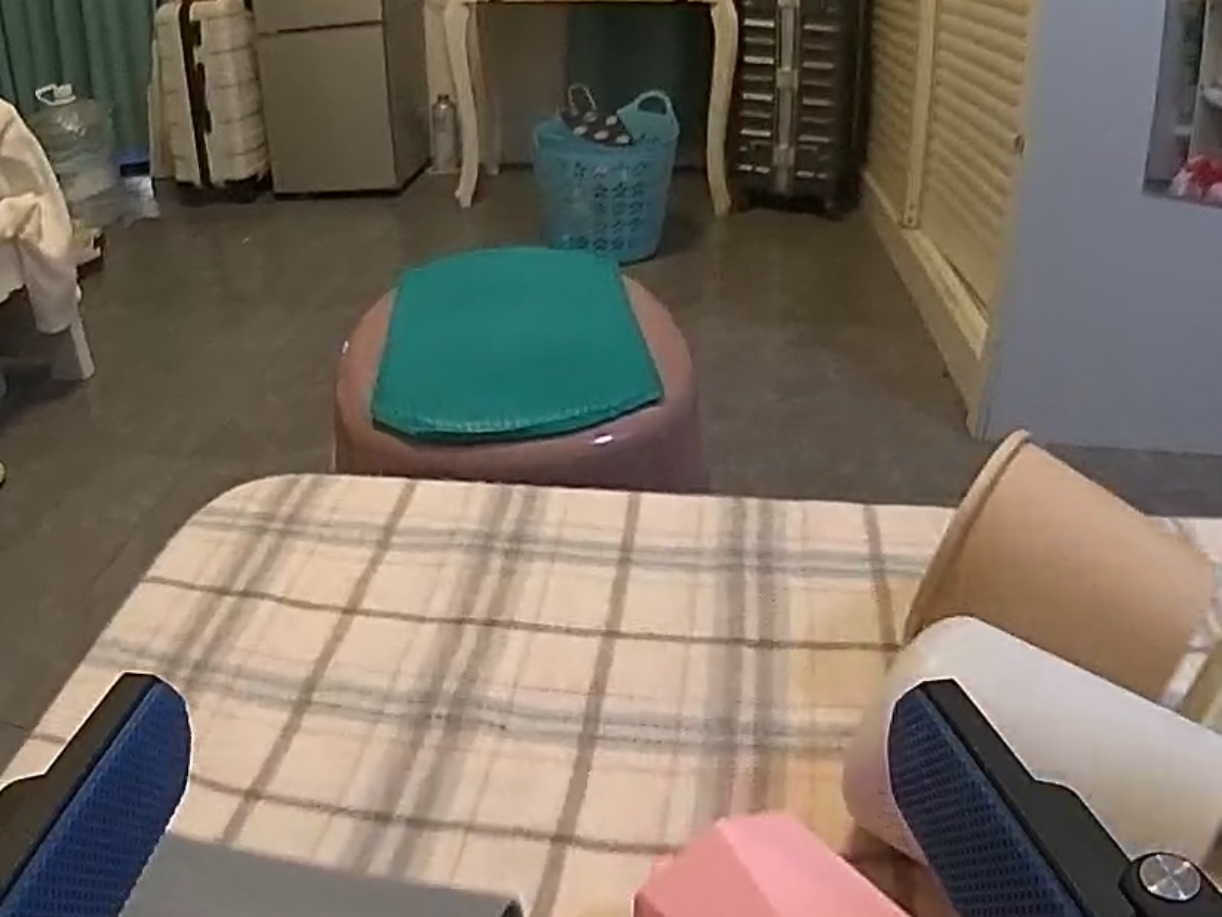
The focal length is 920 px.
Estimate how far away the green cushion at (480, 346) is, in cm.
65.2
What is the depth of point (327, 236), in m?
2.321
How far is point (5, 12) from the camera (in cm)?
282.3
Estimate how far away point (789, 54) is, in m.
2.112
